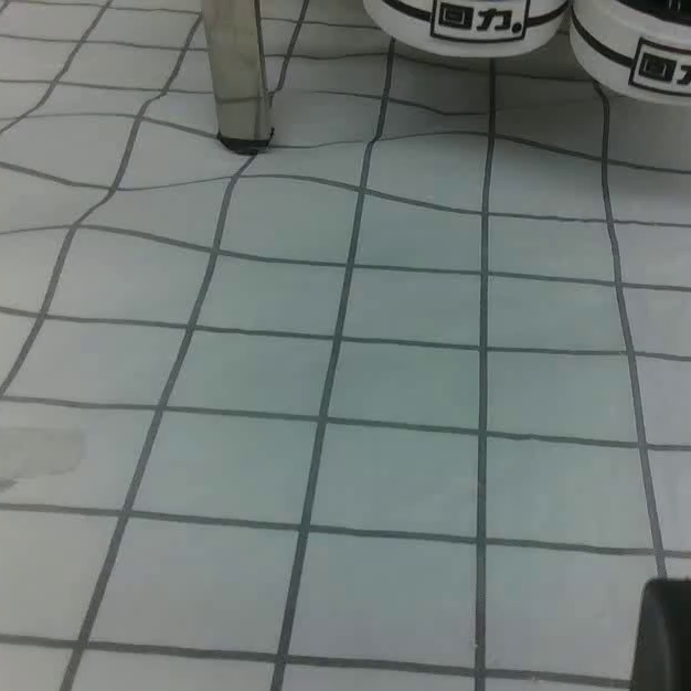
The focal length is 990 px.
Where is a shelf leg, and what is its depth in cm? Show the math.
Location: (238, 76)
Endpoints: (211, 79), (266, 73)
Span in the image = √((266 - 211)² + (79 - 73)²) = 55 px
Physical span ≈ 2.1 cm
Distance from the camera = focal length · physical span / span in the image = 990 · 2.1 / 55 = 37.8 cm
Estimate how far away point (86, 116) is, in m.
0.42
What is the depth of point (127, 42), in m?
0.47
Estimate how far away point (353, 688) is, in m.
0.24
